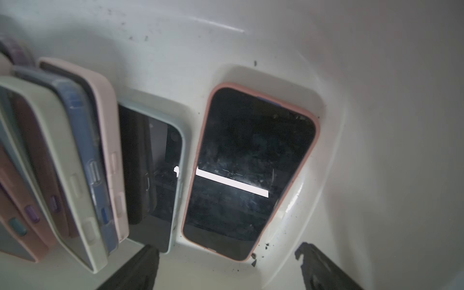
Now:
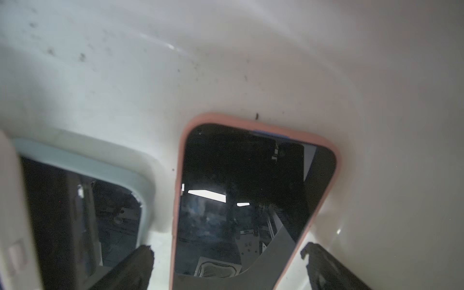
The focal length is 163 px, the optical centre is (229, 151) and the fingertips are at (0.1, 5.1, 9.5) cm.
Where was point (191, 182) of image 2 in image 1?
[211, 128]
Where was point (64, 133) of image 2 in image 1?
[136, 92]
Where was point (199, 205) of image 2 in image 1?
[214, 147]
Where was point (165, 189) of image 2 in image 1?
[194, 129]
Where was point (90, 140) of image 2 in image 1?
[151, 95]
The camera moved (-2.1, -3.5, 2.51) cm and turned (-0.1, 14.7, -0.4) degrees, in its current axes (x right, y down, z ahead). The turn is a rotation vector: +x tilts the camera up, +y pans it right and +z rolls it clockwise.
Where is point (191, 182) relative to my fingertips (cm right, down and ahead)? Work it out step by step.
Same point in image 1: (211, 128)
Lens distortion: small
Without the rotation = (211, 128) rotated by (0.1, -14.7, 0.4) degrees = (167, 126)
Shift in y = 126 − 182 = -56 px
Pixels from centre = 126 − 151 = -25 px
Depth = (focal length × move down − pixels from centre × move ahead) ÷ shift = (163 × (-3.5) − (-25) × 2.51) ÷ (-56) = (-570.5 − (-62.75)) ÷ (-56) = -507.75 ÷ (-56) = 9.1 cm
Right of the camera = (x − centre x) × depth ÷ focal length = (191 − 229) × 9.1 ÷ 163 = -2.1 cm
Down from the camera = (y − centre y) × depth ÷ focal length = (182 − 151) × 9.1 ÷ 163 = 1.7 cm
From the fingertips = (right, down, depth) − fingertips = (-2.1, 1.7, 9.1) − (0.1, 5.1, 9.5) = (-2.2, -3.4, -0.4) cm
Would closing now pinch that exact spot? no
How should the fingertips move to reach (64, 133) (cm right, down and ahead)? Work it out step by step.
Same point in image 1: (136, 92)
Lens distortion: small, but non-square pixels can throw off triangulation
Depth ≈ 7.7 cm
Right of the camera = (x − centre x) × depth ÷ focal length = (64 − 229) × 7.7 ÷ 163 = -7.8 cm
Down from the camera = (y − centre y) × depth ÷ focal length = (133 − 151) × 7.7 ÷ 163 = -0.9 cm
From the fingertips = (right, down, depth) − fingertips = (-7.8, -0.9, 7.7) − (0.1, 5.1, 9.5) = (-7.9, -6.0, -1.8) cm
Would closing now pinch that exact spot? no
